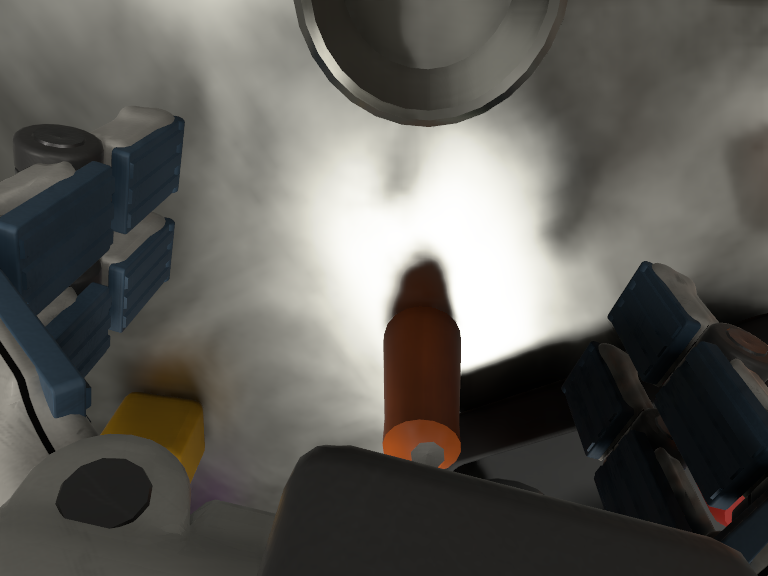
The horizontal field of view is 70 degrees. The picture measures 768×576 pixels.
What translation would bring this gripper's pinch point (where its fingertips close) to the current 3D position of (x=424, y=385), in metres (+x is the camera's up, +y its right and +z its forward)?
(-0.036, 0.009, 0.023)

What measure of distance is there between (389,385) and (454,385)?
0.021 meters

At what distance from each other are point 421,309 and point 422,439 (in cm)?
5.7

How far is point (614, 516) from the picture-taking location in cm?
3.5

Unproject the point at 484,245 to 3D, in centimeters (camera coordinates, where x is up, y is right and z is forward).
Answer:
(1.5, 3.5, 19.0)

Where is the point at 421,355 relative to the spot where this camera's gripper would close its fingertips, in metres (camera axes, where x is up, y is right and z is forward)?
(-0.028, 0.009, 0.034)

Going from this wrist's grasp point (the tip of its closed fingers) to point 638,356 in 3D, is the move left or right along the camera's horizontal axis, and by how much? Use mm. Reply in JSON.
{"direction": "right", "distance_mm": 59}

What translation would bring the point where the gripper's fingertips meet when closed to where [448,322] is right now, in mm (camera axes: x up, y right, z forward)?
(-18, 20, 53)

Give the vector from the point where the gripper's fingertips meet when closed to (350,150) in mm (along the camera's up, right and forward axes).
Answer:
(39, -14, 25)

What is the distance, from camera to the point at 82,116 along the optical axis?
175 millimetres

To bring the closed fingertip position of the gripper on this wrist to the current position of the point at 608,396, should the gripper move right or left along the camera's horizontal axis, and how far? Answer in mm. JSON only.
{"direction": "right", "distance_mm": 55}

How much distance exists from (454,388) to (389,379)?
2.2cm

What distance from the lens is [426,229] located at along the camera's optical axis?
0.188m

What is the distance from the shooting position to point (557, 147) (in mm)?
170

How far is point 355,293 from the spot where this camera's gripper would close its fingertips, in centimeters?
5.7

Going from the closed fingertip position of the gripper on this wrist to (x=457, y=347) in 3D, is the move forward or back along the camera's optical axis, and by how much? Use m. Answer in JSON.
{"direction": "forward", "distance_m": 0.048}

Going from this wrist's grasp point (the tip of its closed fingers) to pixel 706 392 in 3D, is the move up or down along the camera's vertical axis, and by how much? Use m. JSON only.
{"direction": "down", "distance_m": 0.026}

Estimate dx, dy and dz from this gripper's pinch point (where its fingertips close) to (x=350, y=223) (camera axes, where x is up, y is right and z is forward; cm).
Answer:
(1.7, -1.5, 3.9)

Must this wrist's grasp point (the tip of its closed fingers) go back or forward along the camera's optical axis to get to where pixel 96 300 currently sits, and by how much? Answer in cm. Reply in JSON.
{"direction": "back", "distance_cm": 3.7}

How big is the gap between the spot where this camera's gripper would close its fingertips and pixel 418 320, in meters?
0.052
